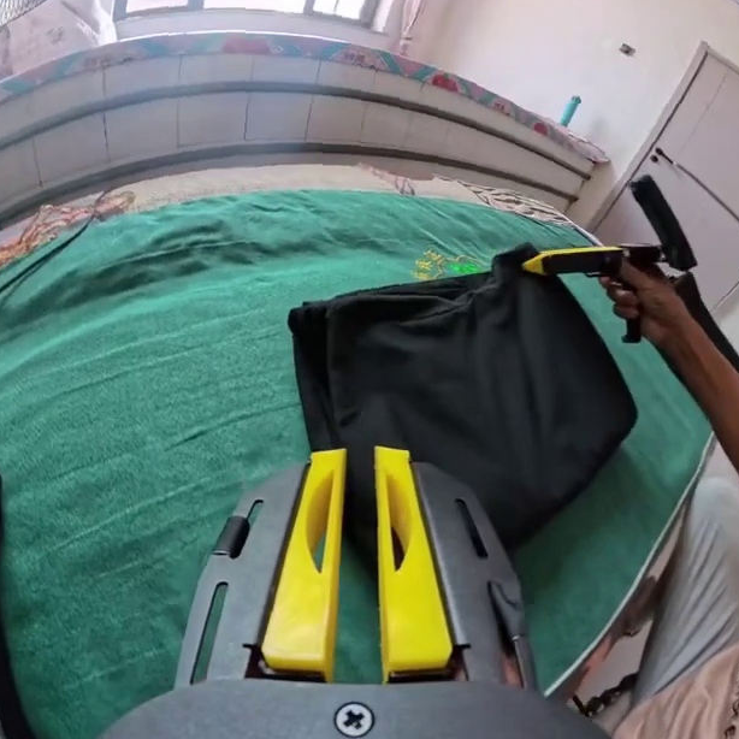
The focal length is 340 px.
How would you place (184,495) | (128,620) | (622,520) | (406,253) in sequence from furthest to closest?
(406,253) → (622,520) → (184,495) → (128,620)

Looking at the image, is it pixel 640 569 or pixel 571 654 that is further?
pixel 640 569

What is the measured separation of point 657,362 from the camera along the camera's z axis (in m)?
0.741

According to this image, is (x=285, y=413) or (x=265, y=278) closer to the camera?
(x=285, y=413)

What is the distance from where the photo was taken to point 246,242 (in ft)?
1.782

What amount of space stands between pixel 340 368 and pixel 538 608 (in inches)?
13.05

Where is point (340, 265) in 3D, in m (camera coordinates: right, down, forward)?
(-0.048, -0.174, 0.560)

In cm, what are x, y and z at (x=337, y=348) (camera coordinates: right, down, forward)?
(-3.4, -2.3, 36.6)

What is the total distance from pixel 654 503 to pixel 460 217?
2.566 feet

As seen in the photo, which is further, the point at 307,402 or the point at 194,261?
the point at 194,261

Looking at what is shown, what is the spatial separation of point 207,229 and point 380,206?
38.1 cm

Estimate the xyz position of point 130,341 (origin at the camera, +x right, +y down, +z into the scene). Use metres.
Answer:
(-0.292, -0.051, 0.364)

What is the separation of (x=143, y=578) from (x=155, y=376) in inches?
8.55

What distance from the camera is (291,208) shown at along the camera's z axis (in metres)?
0.638

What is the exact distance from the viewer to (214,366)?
0.364 m

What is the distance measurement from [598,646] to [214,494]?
0.463 m

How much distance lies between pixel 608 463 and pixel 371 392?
391 mm

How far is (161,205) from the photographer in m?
0.623

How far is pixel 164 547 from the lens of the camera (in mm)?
228

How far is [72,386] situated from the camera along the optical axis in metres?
0.305

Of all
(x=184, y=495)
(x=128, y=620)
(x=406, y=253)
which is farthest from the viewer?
(x=406, y=253)

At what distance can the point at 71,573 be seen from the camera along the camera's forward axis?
18.6cm

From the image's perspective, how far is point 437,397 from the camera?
1.185 ft
